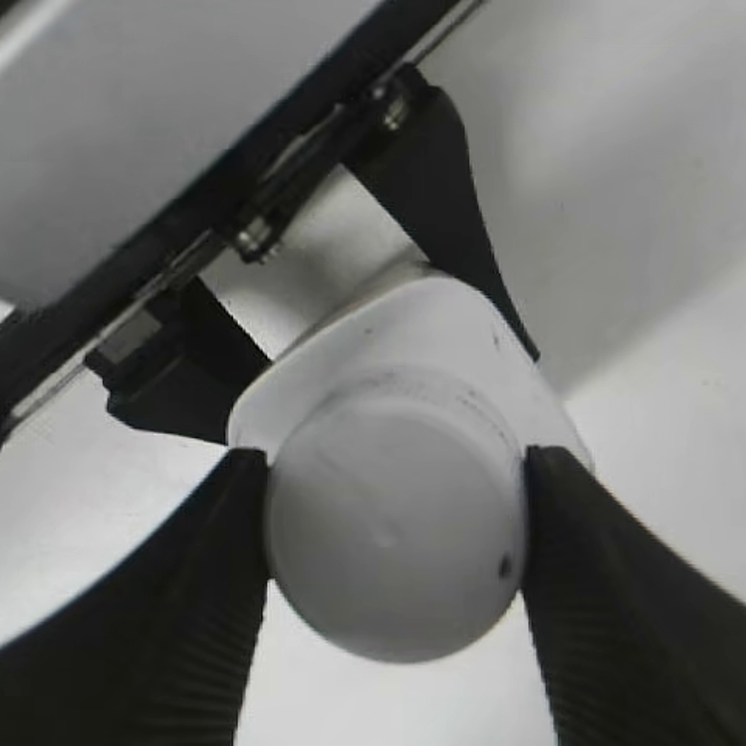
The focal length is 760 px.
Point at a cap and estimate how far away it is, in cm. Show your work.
Location: (390, 536)
Endpoints: (266, 515), (524, 515)
Size in pixels = 524 − 266 = 258 px
Real size ≈ 3.5 cm
Distance from the camera = focal length × real size ÷ size in pixels = 760 × 3.5 ÷ 258 = 10.3 cm
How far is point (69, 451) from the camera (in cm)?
24.3
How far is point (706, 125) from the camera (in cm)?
20.7
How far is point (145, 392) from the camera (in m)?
0.147
